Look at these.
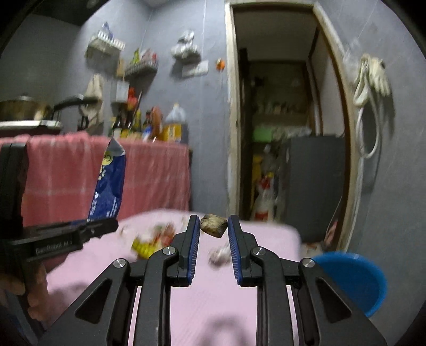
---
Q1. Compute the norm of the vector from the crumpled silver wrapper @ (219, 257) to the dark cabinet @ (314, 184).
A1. 108.8 cm.

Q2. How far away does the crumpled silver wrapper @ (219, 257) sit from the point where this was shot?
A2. 24.4 cm.

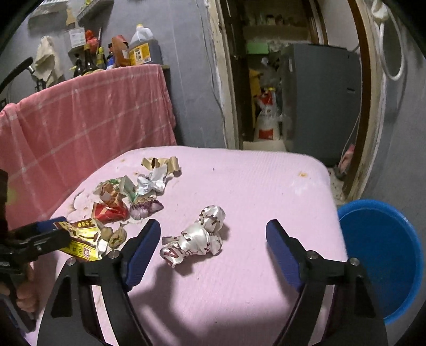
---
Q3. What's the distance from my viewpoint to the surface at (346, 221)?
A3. 24.1 cm.

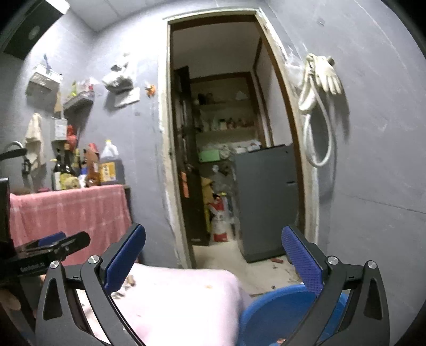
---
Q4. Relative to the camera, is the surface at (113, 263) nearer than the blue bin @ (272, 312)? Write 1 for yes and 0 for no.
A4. 1

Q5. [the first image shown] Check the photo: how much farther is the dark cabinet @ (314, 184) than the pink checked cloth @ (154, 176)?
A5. 43.5 cm.

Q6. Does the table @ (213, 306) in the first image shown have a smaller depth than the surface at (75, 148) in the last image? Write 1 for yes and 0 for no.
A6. 1

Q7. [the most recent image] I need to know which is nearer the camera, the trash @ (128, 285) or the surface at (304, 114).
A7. The trash @ (128, 285).

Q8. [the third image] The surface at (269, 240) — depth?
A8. 111.9 cm.

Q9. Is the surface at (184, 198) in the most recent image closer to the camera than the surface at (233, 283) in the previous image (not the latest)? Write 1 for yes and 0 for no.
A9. 0

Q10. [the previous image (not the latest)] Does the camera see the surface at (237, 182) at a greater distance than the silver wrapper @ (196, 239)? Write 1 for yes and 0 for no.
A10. 1

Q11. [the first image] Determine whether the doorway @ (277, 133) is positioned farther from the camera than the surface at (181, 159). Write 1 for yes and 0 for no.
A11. 1

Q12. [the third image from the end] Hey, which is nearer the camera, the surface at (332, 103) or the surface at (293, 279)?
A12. The surface at (293, 279).

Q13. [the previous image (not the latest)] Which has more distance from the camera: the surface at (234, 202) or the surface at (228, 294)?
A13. The surface at (234, 202).

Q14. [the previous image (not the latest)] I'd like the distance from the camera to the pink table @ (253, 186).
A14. 20.1 cm.

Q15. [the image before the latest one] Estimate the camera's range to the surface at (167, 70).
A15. 59.2 cm.

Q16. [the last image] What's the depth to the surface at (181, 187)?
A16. 87.9 cm.

